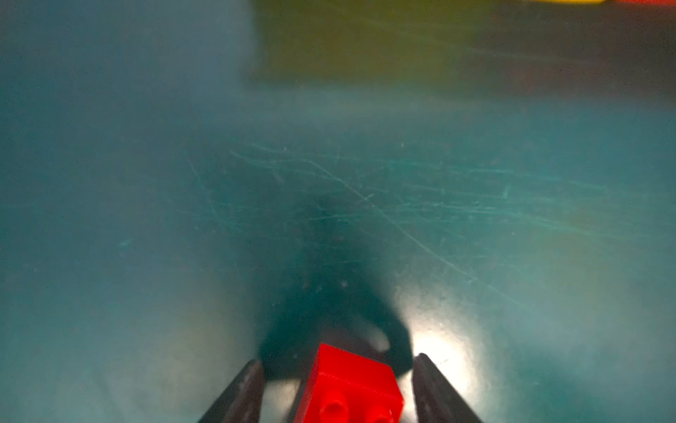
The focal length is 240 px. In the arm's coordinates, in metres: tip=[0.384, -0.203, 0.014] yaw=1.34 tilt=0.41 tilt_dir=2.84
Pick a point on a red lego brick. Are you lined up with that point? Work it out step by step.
Red lego brick: at (350, 392)
Going straight down, the gripper lands at: (331, 364)
Error right in the image ~ 0.007 m
Error up in the image ~ -0.002 m
Image right, in the arm's axes = (cos(yaw), sin(yaw)) = (cos(1.34), sin(1.34)) = (0.229, 0.973)
Image up, in the arm's axes = (-sin(yaw), cos(yaw)) = (-0.973, 0.229)
Move = error right * image right + error up * image up = 0.007 * (0.229, 0.973) + (-0.002) * (-0.973, 0.229) = (0.004, 0.006) m
Goal = tip + move = (0.384, -0.203) + (0.004, 0.006) = (0.388, -0.197) m
Distance to move = sqrt(0.004**2 + 0.006**2) = 0.007 m
Lined up (within 0.02 m)? 0.007 < 0.02, so yes
